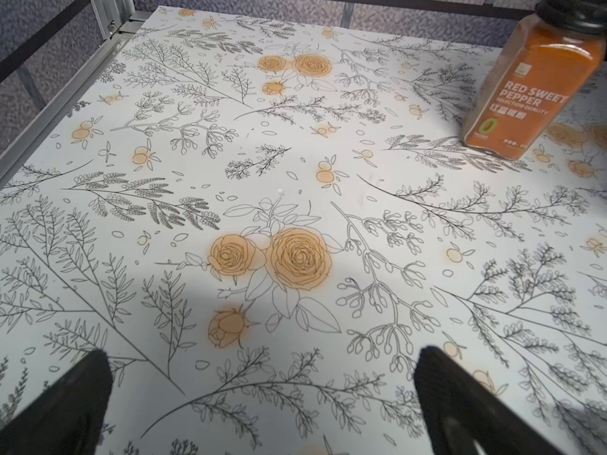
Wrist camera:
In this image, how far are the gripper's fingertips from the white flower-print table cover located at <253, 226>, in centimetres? 11.3 centimetres.
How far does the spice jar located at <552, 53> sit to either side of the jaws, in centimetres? That's 17.6 centimetres right.
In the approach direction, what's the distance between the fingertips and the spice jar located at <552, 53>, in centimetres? Approximately 13.9 centimetres.
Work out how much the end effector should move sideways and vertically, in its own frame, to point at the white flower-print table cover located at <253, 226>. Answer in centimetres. You'd move 0.4 centimetres left and 2.9 centimetres down.
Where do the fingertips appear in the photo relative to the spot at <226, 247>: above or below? In the photo, the fingertips are below the spot at <226, 247>.
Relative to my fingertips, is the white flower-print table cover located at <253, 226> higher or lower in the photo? The white flower-print table cover located at <253, 226> is higher in the photo.
